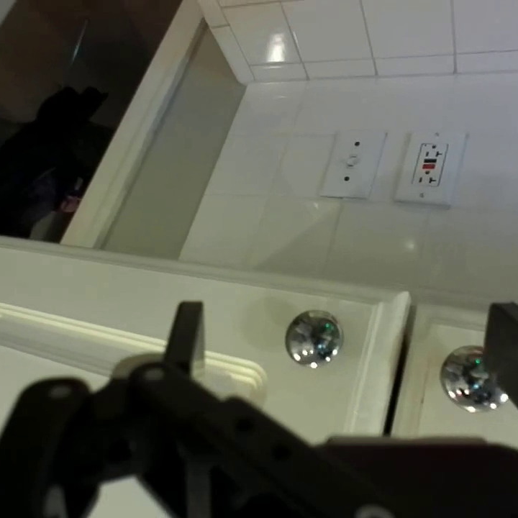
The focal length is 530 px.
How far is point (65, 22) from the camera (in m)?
2.359
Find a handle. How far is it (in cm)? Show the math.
Pixel: (315, 339)
Endpoints: (292, 359), (334, 317)
Size in pixels = √((334 - 292)² + (359 - 317)²) = 59 px
True size ≈ 3.1 cm
Distance = focal length · true size / size in pixels = 530 · 3.1 / 59 = 27.8 cm
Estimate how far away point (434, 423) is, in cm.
25.8
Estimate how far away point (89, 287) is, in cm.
38.1
